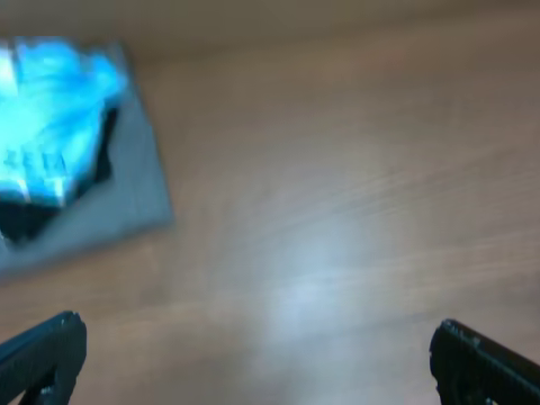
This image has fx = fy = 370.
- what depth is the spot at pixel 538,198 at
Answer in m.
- Somewhere near 0.511 m.
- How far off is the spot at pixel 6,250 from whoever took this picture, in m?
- That's 0.413 m.
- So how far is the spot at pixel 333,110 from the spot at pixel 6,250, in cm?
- I'd say 46.7 cm.
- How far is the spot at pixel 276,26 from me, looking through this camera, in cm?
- Somewhere near 55.7 cm.
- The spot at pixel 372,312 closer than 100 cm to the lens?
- Yes.
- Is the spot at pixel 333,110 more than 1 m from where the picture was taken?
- No.
